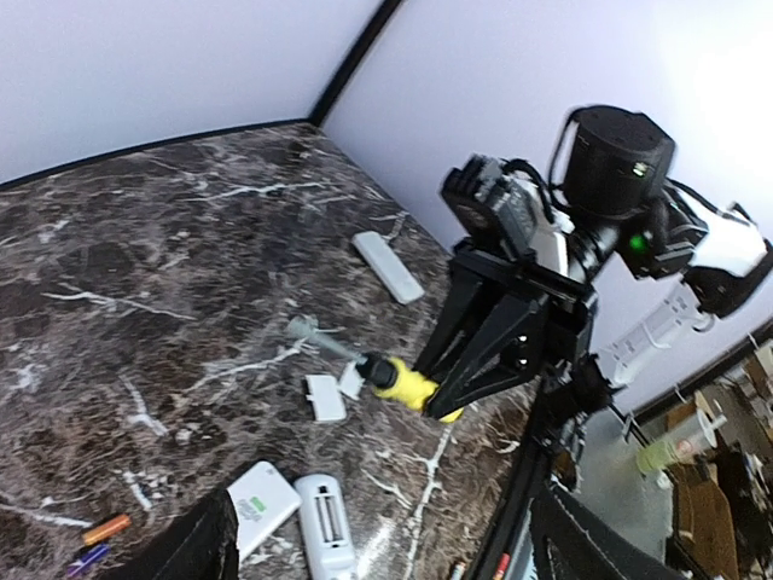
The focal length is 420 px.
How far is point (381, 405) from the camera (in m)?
0.491
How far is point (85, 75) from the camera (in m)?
0.370
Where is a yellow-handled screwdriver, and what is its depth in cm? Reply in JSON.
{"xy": [399, 383], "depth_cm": 20.3}
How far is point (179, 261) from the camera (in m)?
0.452
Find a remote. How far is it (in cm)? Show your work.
Position in the image: (377, 253)
Edge pixels: (362, 234), (414, 300)
Size in the image = √((414 - 362)² + (300 - 234)²) = 84 px
Actual size ≈ 13.5 cm
Depth = focal length · actual size / size in the image = 420 · 13.5 / 84 = 67.5 cm
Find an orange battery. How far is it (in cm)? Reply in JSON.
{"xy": [122, 522], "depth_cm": 25.3}
